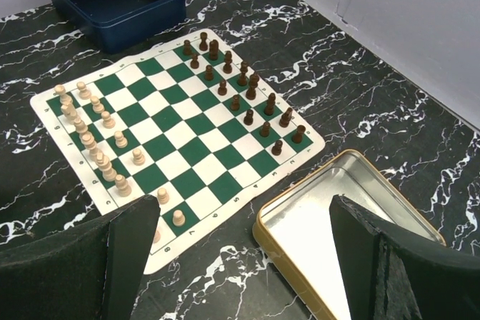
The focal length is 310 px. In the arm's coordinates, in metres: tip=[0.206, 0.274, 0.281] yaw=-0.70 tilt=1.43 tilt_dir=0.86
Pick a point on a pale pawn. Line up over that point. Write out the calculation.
Pale pawn: pixel (124, 190)
Where the gripper would land: (223, 295)
Error right in the image ≈ -0.135 m
Error up in the image ≈ 0.122 m
Image right, in the arm's axes = (cos(yaw), sin(yaw)) = (cos(-0.70), sin(-0.70)) = (0.765, -0.644)
Image up, in the arm's axes = (-sin(yaw), cos(yaw)) = (0.644, 0.765)
Move = error right * image right + error up * image up = -0.135 * (0.765, -0.644) + 0.122 * (0.644, 0.765) = (-0.025, 0.180) m
Target = tip + move = (0.206, 0.274) + (-0.025, 0.180) = (0.181, 0.454) m
Length of the move = sqrt((-0.025)^2 + 0.180^2) = 0.182 m
Lined up to begin with (within 0.02 m)? 0.182 >= 0.02, so no
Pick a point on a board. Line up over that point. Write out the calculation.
Board: pixel (212, 162)
Where the gripper would land: (223, 295)
Error right in the image ≈ -0.026 m
Error up in the image ≈ 0.181 m
Image right, in the arm's axes = (cos(yaw), sin(yaw)) = (cos(-0.70), sin(-0.70)) = (0.765, -0.644)
Image up, in the arm's axes = (-sin(yaw), cos(yaw)) = (0.644, 0.765)
Move = error right * image right + error up * image up = -0.026 * (0.765, -0.644) + 0.181 * (0.644, 0.765) = (0.097, 0.155) m
Target = tip + move = (0.206, 0.274) + (0.097, 0.155) = (0.303, 0.429) m
Length of the move = sqrt(0.097^2 + 0.155^2) = 0.183 m
Lined up to begin with (within 0.02 m)? 0.183 >= 0.02, so no
